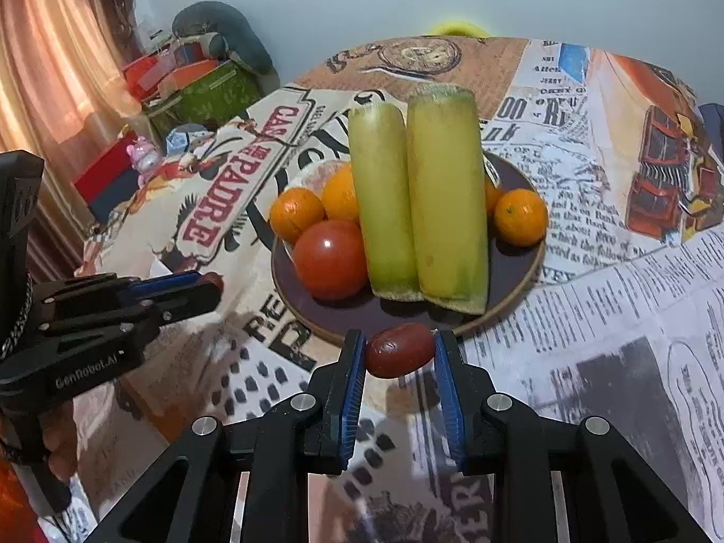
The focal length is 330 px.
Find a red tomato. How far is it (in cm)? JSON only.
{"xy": [328, 256], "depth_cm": 17.9}
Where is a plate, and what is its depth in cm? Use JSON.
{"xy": [512, 268], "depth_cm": 17.9}
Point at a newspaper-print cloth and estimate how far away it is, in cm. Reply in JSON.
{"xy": [659, 318], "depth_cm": 15.0}
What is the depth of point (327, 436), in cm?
6.9
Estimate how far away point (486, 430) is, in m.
0.07
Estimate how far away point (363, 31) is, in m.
1.09
